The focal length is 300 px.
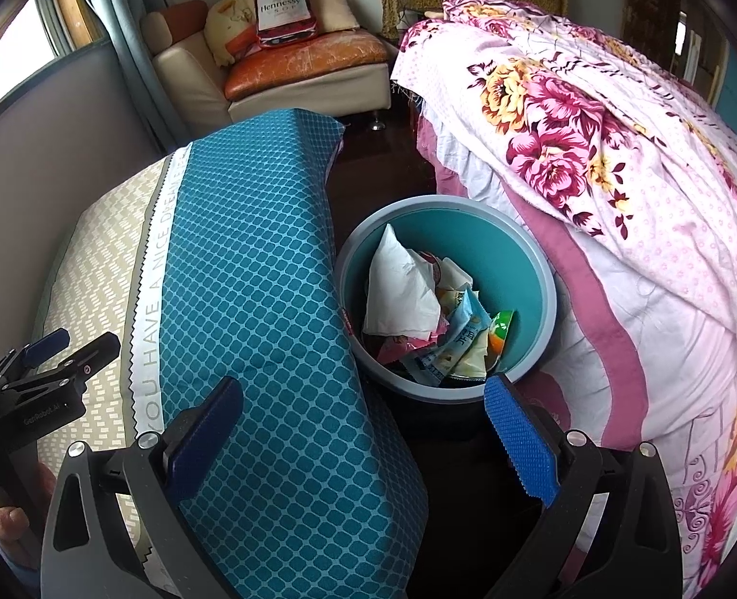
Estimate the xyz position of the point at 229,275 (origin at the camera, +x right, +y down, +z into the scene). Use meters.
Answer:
(-0.131, -0.022, 0.257)

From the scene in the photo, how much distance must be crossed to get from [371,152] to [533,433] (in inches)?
50.52

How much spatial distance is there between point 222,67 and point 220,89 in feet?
0.884

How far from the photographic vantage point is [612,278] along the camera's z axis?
0.750 feet

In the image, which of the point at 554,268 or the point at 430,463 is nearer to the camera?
the point at 554,268

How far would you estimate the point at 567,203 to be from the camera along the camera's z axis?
9.78 inches

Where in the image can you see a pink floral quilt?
[610,153]

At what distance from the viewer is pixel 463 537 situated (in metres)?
0.509

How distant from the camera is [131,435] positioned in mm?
189

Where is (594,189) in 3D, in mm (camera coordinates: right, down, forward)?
(215, -103, 206)

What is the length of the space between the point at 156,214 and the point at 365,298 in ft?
1.040

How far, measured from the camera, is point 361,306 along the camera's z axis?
13.75 inches

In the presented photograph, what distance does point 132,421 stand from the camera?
0.196 metres

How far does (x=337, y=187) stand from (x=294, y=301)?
3.162ft

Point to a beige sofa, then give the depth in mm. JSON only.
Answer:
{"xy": [292, 66], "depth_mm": 827}

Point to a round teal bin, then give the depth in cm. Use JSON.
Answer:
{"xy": [523, 264], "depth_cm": 31.7}

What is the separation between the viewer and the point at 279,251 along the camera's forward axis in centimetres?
26.2

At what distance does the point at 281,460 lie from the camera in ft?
0.585

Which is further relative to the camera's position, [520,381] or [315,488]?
[520,381]

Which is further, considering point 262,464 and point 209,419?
point 262,464
